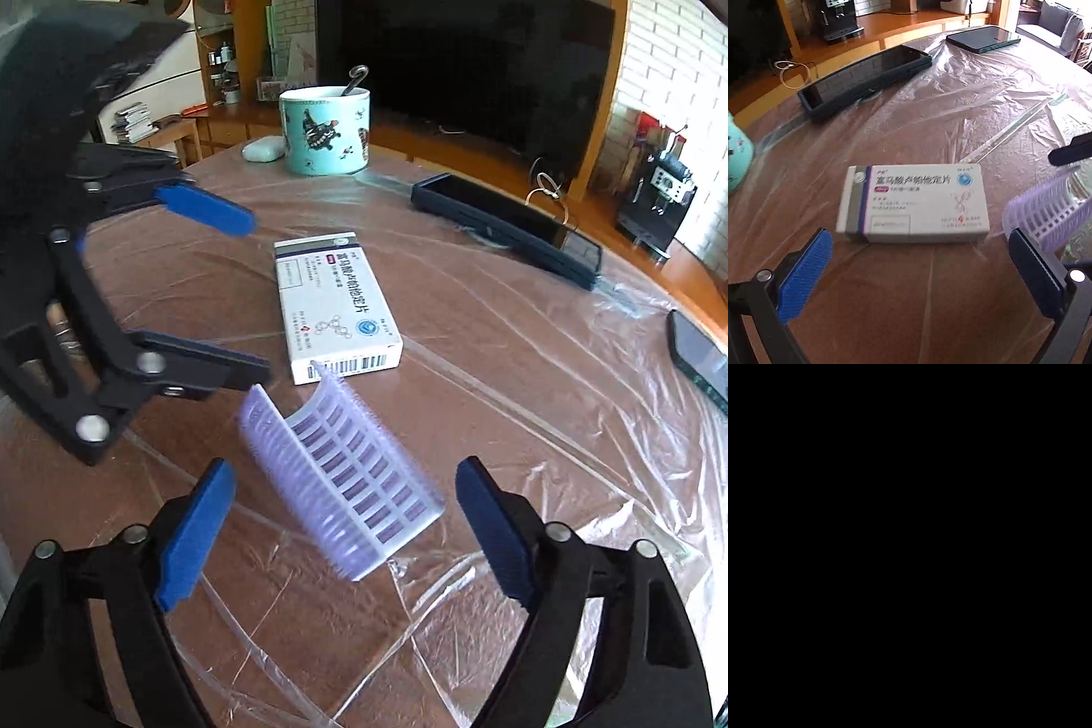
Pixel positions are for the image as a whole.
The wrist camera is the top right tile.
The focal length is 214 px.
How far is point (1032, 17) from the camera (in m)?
1.742
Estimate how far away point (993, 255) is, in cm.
12.5
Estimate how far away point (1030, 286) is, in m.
0.078
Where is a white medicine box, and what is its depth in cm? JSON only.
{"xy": [913, 203], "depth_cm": 12.9}
